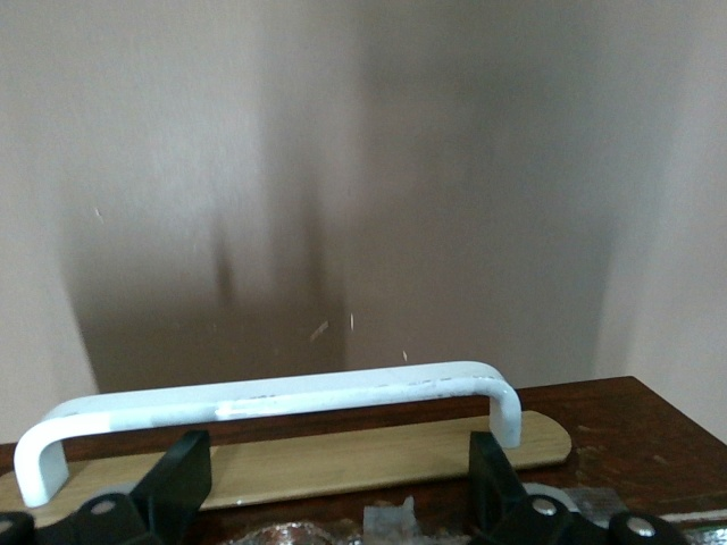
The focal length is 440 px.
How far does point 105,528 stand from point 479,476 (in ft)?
0.323

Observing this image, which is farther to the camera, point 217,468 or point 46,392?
point 46,392

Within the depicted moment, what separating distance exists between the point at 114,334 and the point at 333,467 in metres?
0.198

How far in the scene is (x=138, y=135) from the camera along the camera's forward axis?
0.805ft

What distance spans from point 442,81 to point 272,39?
9.9 cm

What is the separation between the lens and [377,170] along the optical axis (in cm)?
26.9

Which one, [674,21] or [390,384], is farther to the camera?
[674,21]

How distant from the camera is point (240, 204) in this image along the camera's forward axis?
10.44 inches

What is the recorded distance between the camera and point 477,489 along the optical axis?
0.134 meters

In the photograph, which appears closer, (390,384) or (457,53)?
(390,384)

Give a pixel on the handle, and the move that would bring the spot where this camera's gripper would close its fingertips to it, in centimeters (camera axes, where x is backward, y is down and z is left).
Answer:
(273, 397), offset (2.1, -2.3, 2.0)

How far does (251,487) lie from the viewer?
0.488 ft

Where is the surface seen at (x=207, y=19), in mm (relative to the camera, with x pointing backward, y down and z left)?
(-231, -136, 85)

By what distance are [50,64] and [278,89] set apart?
11.8 centimetres

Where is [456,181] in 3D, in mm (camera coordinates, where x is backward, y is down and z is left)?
(-277, -61, -56)

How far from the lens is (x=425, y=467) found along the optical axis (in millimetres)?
156

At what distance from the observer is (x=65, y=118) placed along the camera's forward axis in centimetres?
23.8

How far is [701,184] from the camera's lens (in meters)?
0.297
